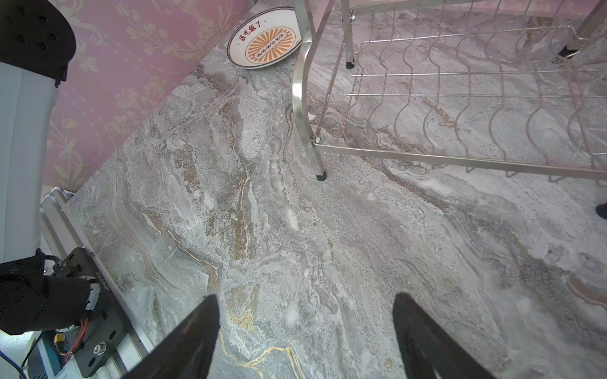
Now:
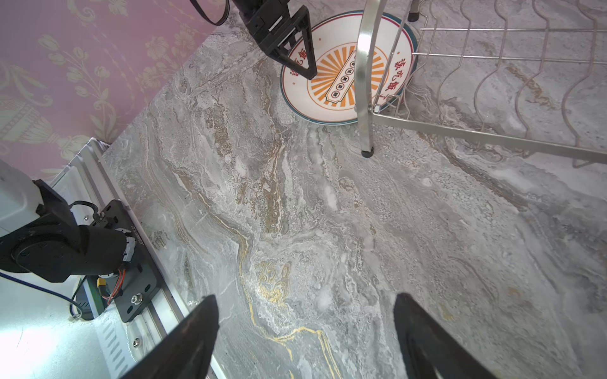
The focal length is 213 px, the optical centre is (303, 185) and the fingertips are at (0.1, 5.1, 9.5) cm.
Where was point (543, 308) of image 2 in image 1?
[470, 291]
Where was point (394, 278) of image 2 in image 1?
[351, 284]
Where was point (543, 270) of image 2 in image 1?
[466, 259]
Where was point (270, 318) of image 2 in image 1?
[240, 344]
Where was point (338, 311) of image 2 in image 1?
[304, 325]
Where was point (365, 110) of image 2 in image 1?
[310, 142]
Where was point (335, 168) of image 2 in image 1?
[295, 192]
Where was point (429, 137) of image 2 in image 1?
[370, 159]
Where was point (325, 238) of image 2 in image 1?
[289, 257]
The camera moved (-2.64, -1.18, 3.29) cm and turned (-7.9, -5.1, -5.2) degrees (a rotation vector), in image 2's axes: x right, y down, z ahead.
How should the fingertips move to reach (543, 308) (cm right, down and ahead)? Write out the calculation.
Match in image 1: (470, 291)
Lens distortion: small
With the camera's turn undone = (470, 291) rotated by (7.9, 5.1, 5.2) degrees = (481, 278)
Disparity in x = 481 - 543 = -62 px
Pixels from centre = 481 - 303 = 178 px
Depth = (focal length * move right - pixels from centre * move ahead) / disparity = (213 * (-2.64) - 178 * 3.29) / (-62) = (-562.32 - 585.62) / (-62) = -1147.94 / (-62) = 18.5 cm
Right of the camera: about 20.9 cm
Down from the camera: about 10.0 cm
From the fingertips = (right, down, depth) - fingertips = (20.9, 10.0, 18.5) - (0.1, 5.1, 9.5) = (20.8, 4.9, 9.0) cm
If I closed now, would that point be between the fingertips? no
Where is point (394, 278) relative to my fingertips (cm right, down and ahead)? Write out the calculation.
Match in image 1: (351, 284)
Lens distortion: small
With the camera's turn undone = (351, 284) rotated by (7.9, 5.1, 5.2) degrees = (361, 257)
Disparity in x = 361 - 394 = -33 px
Pixels from centre = 361 - 303 = 58 px
Depth = (focal length * move right - pixels from centre * move ahead) / disparity = (213 * (-2.64) - 58 * 3.29) / (-33) = (-562.32 - 190.82) / (-33) = -753.14 / (-33) = 22.8 cm
Right of the camera: about 9.7 cm
Down from the camera: about 9.2 cm
From the fingertips = (right, down, depth) - fingertips = (9.7, 9.2, 22.8) - (0.1, 5.1, 9.5) = (9.6, 4.1, 13.3) cm
If I closed now, would that point be between the fingertips? no
